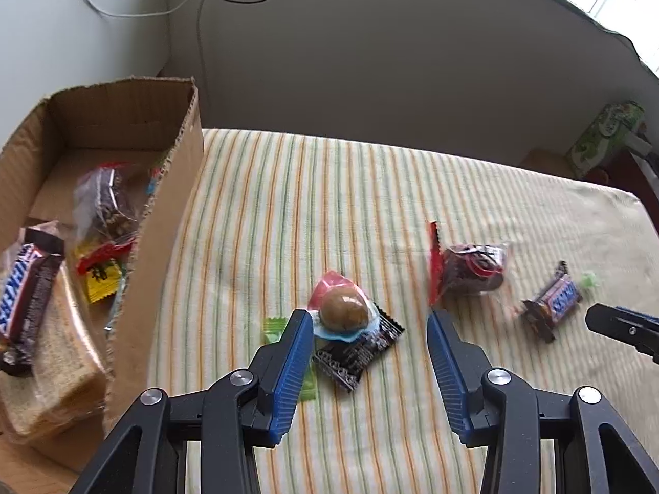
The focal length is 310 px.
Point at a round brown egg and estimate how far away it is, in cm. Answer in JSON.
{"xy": [343, 311], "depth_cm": 16.2}
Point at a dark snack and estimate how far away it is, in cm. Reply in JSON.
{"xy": [559, 297], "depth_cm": 20.7}
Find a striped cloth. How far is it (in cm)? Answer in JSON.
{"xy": [369, 477], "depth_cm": 13.3}
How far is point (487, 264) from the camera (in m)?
0.18
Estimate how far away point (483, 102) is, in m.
0.66
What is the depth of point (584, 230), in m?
0.29
